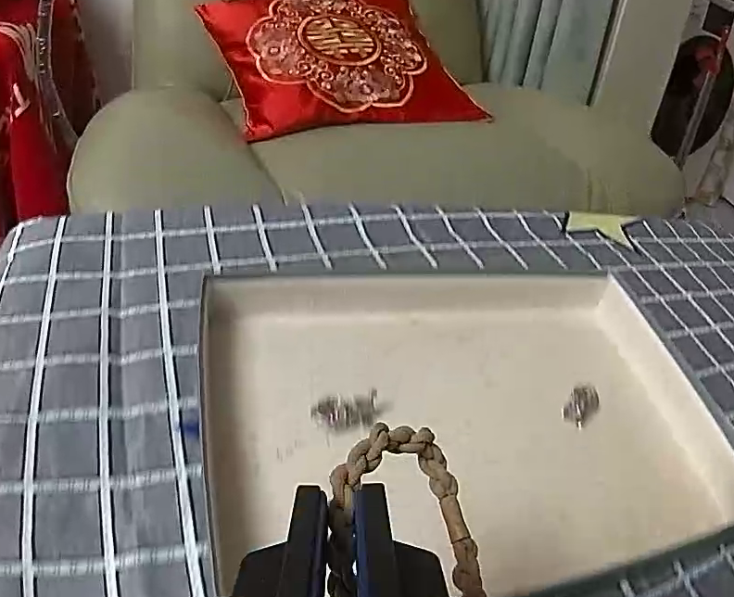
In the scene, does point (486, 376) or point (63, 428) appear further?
point (486, 376)

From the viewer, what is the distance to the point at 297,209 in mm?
461

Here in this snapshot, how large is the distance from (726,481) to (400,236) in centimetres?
30.1

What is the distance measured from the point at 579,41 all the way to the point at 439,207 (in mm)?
912

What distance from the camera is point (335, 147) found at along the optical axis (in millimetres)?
801

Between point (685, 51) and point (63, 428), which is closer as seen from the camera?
point (63, 428)

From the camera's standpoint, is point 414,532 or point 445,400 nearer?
point 414,532

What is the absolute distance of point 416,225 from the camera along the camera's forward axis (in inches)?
18.64

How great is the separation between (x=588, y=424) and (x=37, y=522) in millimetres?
302

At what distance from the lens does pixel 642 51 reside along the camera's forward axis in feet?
3.897

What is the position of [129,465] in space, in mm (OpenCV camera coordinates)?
(-116, 80, 254)

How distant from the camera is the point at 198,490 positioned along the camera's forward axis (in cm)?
25.1

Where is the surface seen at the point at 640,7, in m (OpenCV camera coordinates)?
(0.637, -0.691, 1.104)

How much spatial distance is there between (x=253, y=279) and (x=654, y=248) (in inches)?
15.81

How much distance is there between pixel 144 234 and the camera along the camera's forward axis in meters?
0.408

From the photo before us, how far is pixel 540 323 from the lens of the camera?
0.388m

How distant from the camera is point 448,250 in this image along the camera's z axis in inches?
17.60

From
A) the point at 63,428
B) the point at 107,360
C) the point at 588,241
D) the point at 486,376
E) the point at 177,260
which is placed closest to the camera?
the point at 63,428

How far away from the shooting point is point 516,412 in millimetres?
315

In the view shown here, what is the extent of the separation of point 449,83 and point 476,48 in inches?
15.48

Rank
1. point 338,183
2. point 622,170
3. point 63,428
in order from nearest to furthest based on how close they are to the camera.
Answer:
1. point 63,428
2. point 338,183
3. point 622,170

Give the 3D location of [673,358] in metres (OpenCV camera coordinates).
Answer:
(0.201, 0.035, 0.336)

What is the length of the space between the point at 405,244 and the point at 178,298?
7.23 inches
